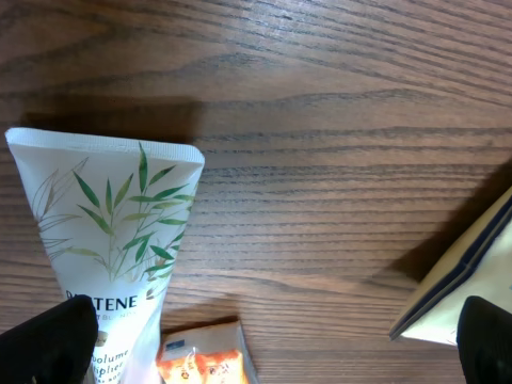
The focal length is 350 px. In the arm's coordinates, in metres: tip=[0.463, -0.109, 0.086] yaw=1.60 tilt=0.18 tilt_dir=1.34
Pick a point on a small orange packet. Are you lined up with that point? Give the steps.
Small orange packet: pixel (202, 357)
Spot straight below the gripper: (238, 173)
Error right in the image ≈ -0.027 m
Error up in the image ≈ -0.107 m
Image right, in the arm's axes = (cos(yaw), sin(yaw)) = (cos(1.60), sin(1.60)) = (-0.029, 1.000)
Image up, in the arm's axes = (-sin(yaw), cos(yaw)) = (-1.000, -0.029)
Move = error right × image right + error up × image up = -0.027 × (-0.029, 1.000) + (-0.107) × (-1.000, -0.029) = (0.108, -0.024) m
Goal = tip + move = (0.463, -0.109) + (0.108, -0.024) = (0.571, -0.133) m
Distance to move = √(0.108² + (-0.024)²) = 0.111 m
Lined up (within 0.02 m)? 0.111 ≥ 0.02, so no
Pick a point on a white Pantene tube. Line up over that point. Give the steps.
White Pantene tube: pixel (110, 186)
Spot straight below the gripper: (238, 173)
Error right in the image ≈ -0.054 m
Error up in the image ≈ 0.010 m, after correcting for the viewing angle (in raw pixels, the point is below the landing spot)
Image right, in the arm's axes = (cos(yaw), sin(yaw)) = (cos(1.60), sin(1.60)) = (-0.029, 1.000)
Image up, in the arm's axes = (-sin(yaw), cos(yaw)) = (-1.000, -0.029)
Move = error right × image right + error up × image up = -0.054 × (-0.029, 1.000) + 0.010 × (-1.000, -0.029) = (-0.008, -0.054) m
Goal = tip + move = (0.463, -0.109) + (-0.008, -0.054) = (0.455, -0.163) m
Distance to move = √((-0.008)² + (-0.054)²) = 0.055 m
Lined up to begin with (within 0.02 m)? 0.055 ≥ 0.02, so no
